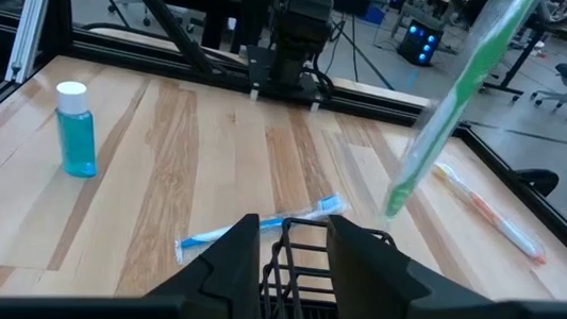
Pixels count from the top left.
Query: i need the depth for the spot at (24, 238)
Result: 25.3 cm
Query: Order the spot at (488, 96) and the spot at (561, 247) by distance to the camera: which is closest?
Result: the spot at (561, 247)
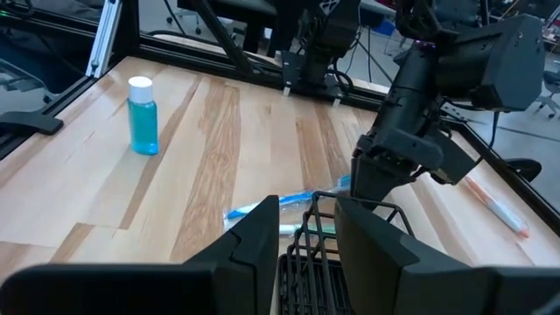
Query: i need the depth for the spot at (370, 192)
Result: 30.2 cm
Query: Order the spot at (509, 63) and the spot at (203, 47) by distance to the camera: which is closest?
Result: the spot at (509, 63)
